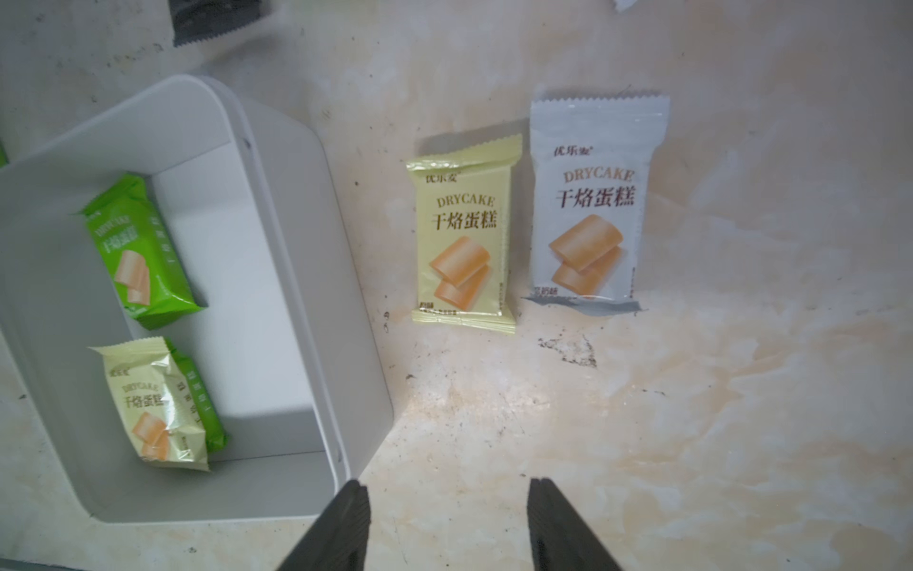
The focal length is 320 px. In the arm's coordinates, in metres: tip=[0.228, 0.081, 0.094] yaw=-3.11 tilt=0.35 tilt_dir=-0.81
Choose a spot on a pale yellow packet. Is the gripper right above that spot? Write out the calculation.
Pale yellow packet: at (153, 400)
Going straight down, the gripper lands at: (488, 364)
Error right in the picture ≈ -0.194 m
Error up in the picture ≈ -0.027 m
Picture right, in the arm's axes = (cos(yaw), sin(yaw)) = (cos(-3.11), sin(-3.11)) = (-1.000, -0.032)
Picture up, in the arm's axes = (-sin(yaw), cos(yaw)) = (0.032, -1.000)
Move = error right · picture right + error up · picture up = -0.194 · (-1.000, -0.032) + (-0.027) · (0.032, -1.000) = (0.193, 0.033) m
Target = tip + move = (0.228, 0.081) + (0.193, 0.033) = (0.421, 0.114) m
Distance to move = √(0.193² + 0.033²) = 0.196 m
Lined up (within 0.02 m)? 0.196 ≥ 0.02, so no
